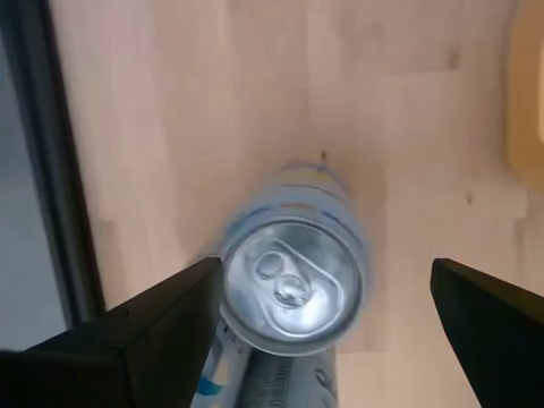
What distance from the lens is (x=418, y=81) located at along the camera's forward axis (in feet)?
0.73

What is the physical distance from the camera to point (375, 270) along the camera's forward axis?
0.826 feet

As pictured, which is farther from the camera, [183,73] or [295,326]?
[183,73]

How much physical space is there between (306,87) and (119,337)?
200 mm

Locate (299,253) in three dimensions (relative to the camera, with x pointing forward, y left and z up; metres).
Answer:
(0.128, -0.010, -0.017)

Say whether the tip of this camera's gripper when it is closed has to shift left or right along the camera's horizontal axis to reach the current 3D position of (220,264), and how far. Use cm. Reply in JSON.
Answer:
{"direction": "left", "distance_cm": 3.3}

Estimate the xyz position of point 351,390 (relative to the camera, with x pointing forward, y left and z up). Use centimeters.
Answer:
(27.5, -6.1, -14.3)

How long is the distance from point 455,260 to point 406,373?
9.5 centimetres

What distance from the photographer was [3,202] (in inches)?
10.44

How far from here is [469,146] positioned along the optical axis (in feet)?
0.74

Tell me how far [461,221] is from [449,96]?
0.08 metres

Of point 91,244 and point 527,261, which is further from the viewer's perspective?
point 91,244

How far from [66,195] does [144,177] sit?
0.165 ft

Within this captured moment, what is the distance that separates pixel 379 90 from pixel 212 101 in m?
0.11

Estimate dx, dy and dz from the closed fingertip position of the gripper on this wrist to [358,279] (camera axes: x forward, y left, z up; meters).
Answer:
(0.023, -0.012, -0.007)

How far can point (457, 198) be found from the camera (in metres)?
0.23

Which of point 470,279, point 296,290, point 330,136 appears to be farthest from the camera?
point 330,136

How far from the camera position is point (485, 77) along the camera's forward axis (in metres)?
0.22

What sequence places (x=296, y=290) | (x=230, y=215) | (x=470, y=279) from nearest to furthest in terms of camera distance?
(x=470, y=279) < (x=296, y=290) < (x=230, y=215)

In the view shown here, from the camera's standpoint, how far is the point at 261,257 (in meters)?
0.13

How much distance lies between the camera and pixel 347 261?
129mm

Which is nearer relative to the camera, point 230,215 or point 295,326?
point 295,326

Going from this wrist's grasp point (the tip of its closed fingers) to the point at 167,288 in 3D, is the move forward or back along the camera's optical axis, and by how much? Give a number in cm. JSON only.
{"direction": "back", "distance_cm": 2.6}

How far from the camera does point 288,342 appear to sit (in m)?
0.13

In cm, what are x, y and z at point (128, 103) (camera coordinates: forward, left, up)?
(24.8, 9.3, 6.5)

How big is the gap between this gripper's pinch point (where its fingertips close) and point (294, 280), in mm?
25

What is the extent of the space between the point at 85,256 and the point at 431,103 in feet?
0.84
